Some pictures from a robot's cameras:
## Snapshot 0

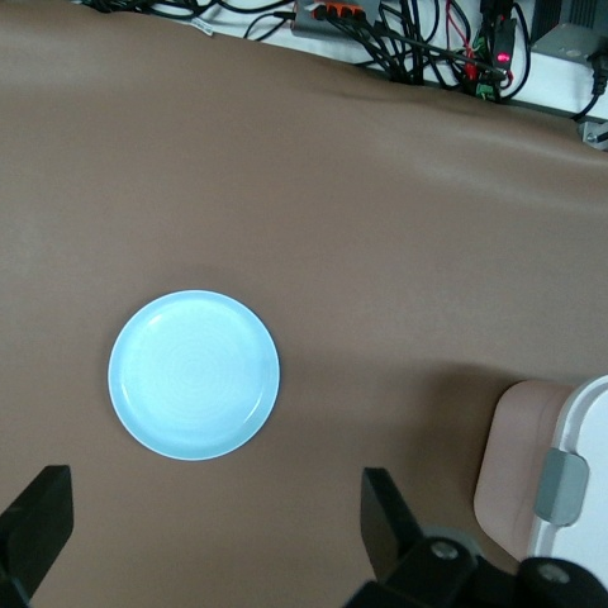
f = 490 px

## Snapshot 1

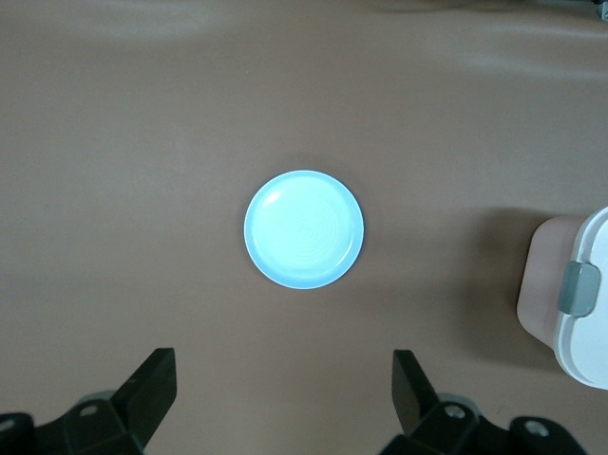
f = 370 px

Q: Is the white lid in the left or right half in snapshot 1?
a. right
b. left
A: a
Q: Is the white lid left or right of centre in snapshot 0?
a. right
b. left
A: a
